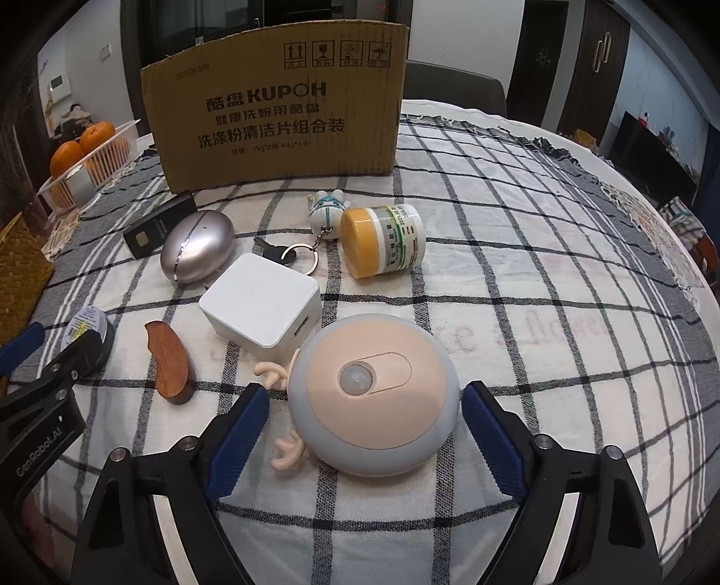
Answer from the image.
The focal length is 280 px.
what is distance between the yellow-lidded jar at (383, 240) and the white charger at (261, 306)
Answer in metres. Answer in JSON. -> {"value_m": 0.070}
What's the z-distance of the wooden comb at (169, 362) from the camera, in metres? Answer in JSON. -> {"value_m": 0.116}
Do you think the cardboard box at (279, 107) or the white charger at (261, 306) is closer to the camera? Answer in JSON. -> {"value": "white charger"}
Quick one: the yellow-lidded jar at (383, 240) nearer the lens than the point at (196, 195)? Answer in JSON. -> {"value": true}
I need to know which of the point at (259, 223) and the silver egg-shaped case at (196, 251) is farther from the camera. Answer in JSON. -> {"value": "point at (259, 223)"}
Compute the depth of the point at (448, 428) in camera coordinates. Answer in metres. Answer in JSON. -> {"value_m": 0.097}
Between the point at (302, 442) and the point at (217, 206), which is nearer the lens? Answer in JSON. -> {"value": "point at (302, 442)"}
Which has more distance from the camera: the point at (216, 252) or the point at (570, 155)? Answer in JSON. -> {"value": "point at (570, 155)"}
